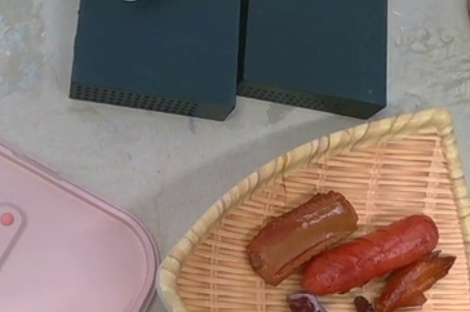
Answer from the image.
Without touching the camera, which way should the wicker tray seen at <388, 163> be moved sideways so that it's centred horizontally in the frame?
Left.
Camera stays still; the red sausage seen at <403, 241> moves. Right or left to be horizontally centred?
Left.
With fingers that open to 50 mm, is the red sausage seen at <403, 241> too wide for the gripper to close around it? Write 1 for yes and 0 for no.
0
